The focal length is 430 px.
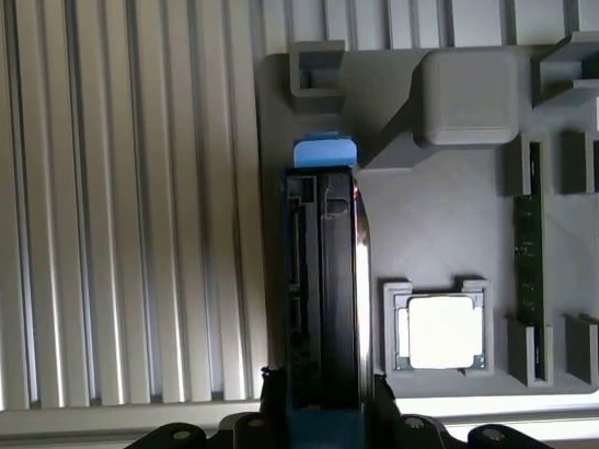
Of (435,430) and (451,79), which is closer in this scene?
(435,430)

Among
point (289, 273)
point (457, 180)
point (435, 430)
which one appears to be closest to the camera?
point (435, 430)

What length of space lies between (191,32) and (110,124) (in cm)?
7.8

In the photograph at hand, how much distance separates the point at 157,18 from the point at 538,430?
0.35 m

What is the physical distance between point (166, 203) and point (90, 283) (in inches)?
2.83

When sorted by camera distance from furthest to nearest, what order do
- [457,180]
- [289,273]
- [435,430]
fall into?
1. [457,180]
2. [289,273]
3. [435,430]

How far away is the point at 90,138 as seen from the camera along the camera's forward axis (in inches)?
10.65

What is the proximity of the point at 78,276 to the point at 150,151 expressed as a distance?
0.09m

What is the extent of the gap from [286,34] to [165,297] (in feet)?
0.60

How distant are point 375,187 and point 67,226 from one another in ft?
0.64

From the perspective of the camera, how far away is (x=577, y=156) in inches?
9.86

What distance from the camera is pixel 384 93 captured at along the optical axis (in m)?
0.26

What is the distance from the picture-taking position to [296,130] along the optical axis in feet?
0.88

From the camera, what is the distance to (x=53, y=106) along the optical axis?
10.63 inches

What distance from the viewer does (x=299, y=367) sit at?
11.0 centimetres

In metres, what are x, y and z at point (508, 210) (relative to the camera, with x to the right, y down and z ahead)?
(0.127, -0.008, 0.263)

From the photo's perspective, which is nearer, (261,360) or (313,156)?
(313,156)

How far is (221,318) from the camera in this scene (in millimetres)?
273

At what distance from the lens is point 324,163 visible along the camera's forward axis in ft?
0.37

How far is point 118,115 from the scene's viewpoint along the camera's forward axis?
0.886 ft

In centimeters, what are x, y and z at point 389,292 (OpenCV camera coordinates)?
(5.3, 4.1, 25.8)

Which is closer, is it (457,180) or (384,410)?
(384,410)

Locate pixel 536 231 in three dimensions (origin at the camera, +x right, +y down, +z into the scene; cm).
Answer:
(13.4, 0.4, 24.6)
